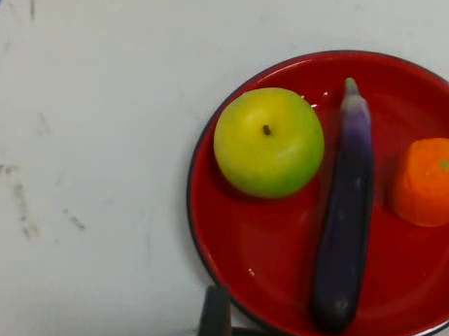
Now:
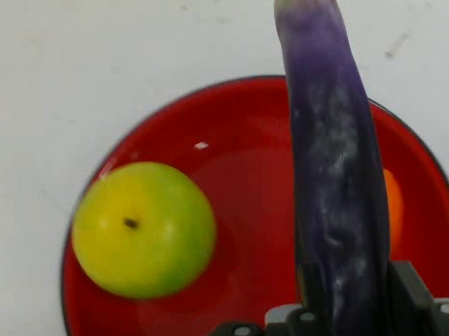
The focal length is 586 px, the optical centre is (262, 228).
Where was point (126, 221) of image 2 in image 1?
[264, 127]
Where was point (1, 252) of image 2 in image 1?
[136, 133]
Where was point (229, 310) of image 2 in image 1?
[309, 226]
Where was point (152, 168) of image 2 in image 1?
[292, 94]
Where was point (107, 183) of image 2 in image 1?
[256, 93]
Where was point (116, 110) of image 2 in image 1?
[254, 52]
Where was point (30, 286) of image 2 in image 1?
[154, 165]
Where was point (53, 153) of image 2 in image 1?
[196, 71]
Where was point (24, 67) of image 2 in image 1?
out of view
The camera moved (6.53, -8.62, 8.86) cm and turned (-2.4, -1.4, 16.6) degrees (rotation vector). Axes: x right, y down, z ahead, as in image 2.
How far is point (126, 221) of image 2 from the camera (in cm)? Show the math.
In image 1: (264, 127)
Lens distortion: small
With the camera's turn undone = (264, 127) rotated by (2.4, 1.4, -16.6) degrees = (245, 104)
Shift in x = 245 - 126 = 119 px
Pixels from centre = 245 - 262 = -17 px
Depth = (focal length × move right - pixels from centre × move ahead) / shift = (586 × 6.53 - (-17) × 8.86) / 119 = (3826.58 - (-150.62)) / 119 = 3977.2 / 119 = 33.4 cm
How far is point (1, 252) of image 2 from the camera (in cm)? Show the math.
In image 1: (136, 133)
Lens distortion: small
With the camera's turn undone = (136, 133) rotated by (2.4, 1.4, -16.6) degrees = (125, 147)
Shift in x = 125 - 1 = 124 px
Pixels from centre = 125 - 262 = -137 px
Depth = (focal length × move right - pixels from centre × move ahead) / shift = (586 × 6.53 - (-137) × 8.86) / 124 = (3826.58 - (-1213.82)) / 124 = 5040.4 / 124 = 40.6 cm
